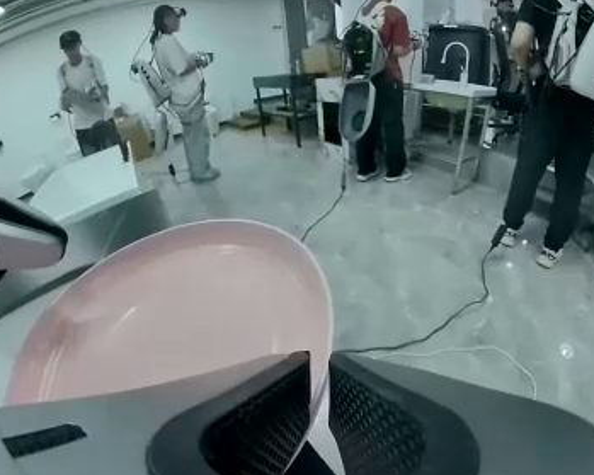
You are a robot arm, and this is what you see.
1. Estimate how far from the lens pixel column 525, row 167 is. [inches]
38.4in
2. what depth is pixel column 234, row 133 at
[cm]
399.4cm
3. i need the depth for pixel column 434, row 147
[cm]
199.4cm
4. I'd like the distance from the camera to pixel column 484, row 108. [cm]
155.5cm
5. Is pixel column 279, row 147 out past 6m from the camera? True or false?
false
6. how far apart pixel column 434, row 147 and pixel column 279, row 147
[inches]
70.6in
